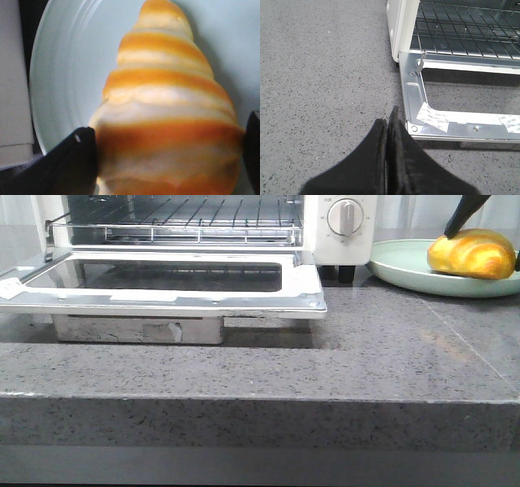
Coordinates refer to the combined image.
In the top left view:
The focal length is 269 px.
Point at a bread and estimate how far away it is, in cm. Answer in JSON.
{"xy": [168, 127], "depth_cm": 10.9}
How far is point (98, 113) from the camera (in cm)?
12.6
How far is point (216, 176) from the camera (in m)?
0.108
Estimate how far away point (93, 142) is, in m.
0.112
